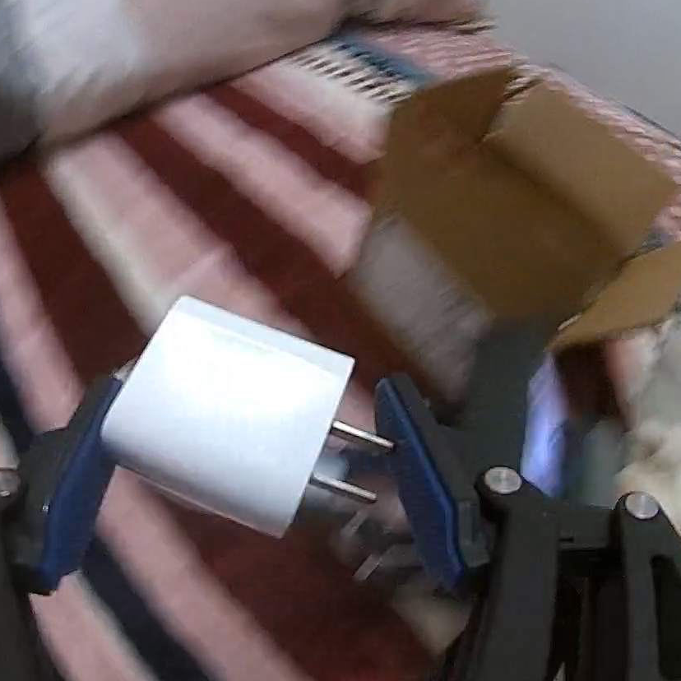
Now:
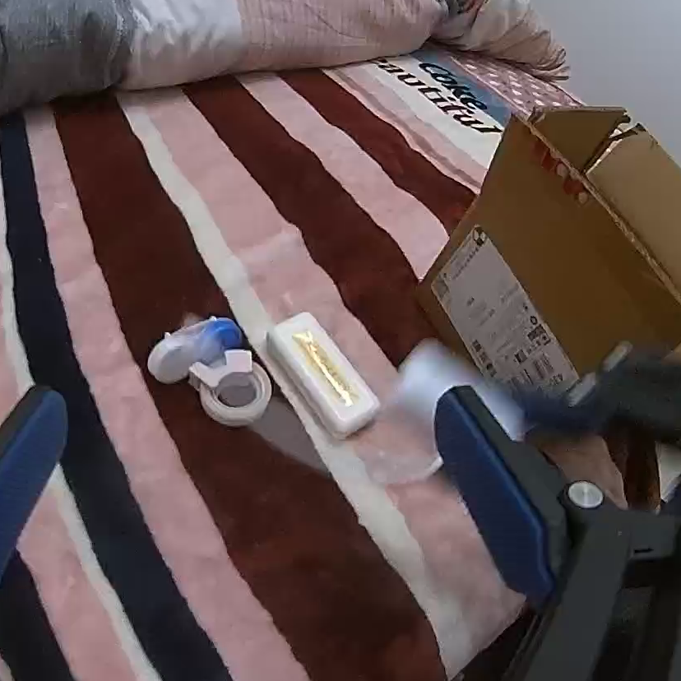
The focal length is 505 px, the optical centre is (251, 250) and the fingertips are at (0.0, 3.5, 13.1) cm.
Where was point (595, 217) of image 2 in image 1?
[501, 176]
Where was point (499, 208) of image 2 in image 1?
[406, 187]
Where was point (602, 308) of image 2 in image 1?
[525, 262]
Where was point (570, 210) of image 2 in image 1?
[475, 174]
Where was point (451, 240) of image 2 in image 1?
[370, 226]
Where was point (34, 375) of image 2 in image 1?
[11, 432]
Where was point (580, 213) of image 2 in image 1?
[485, 175]
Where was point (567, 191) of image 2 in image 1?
[465, 158]
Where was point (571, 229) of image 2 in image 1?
[479, 192]
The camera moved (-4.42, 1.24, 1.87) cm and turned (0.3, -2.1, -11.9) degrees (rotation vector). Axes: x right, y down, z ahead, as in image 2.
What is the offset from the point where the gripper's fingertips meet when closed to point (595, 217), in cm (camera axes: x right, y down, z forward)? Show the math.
In image 1: (501, 176)
Lens distortion: too large to triangulate
Depth ≈ 20.5 cm
Right of the camera ≈ 16.8 cm
Down from the camera ≈ -1.6 cm
Offset = (right, down, depth) − fingertips = (16.8, -1.6, 20.5) − (0.0, 3.5, 13.1) = (16.8, -5.1, 7.4) cm
Between the fingers? no
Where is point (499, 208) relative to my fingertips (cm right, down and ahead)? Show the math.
In image 1: (406, 187)
Lens distortion: too large to triangulate
Depth ≈ 27.2 cm
Right of the camera ≈ 14.6 cm
Down from the camera ≈ -2.5 cm
Offset = (right, down, depth) − fingertips = (14.6, -2.5, 27.2) − (0.0, 3.5, 13.1) = (14.6, -6.0, 14.1) cm
Between the fingers? no
